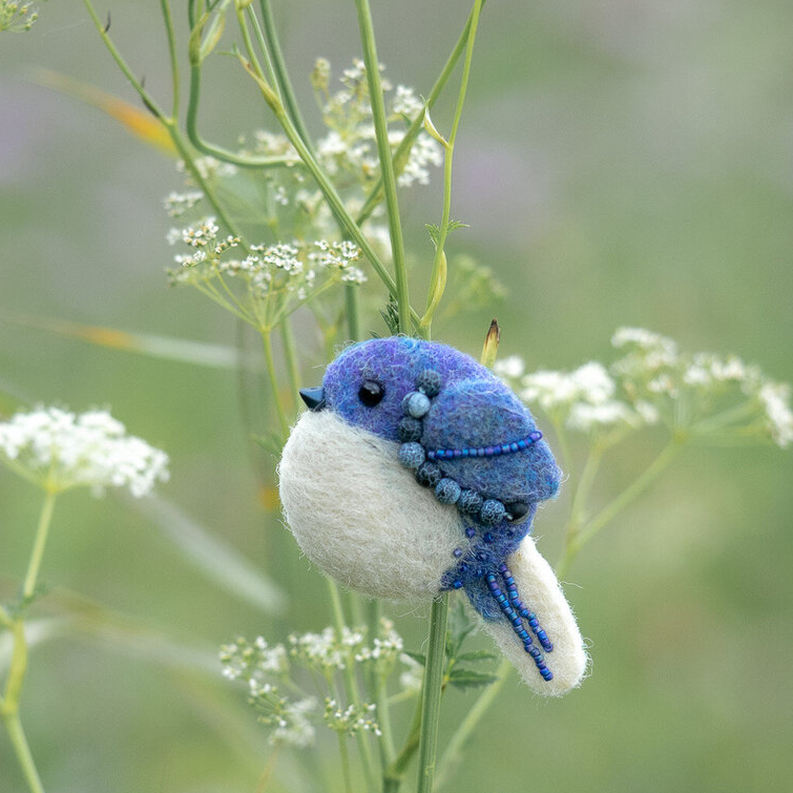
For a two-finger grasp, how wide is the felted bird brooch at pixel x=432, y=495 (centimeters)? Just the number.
4.6

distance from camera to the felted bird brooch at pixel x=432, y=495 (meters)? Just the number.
0.329

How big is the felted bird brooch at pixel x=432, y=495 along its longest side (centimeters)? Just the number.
7.3

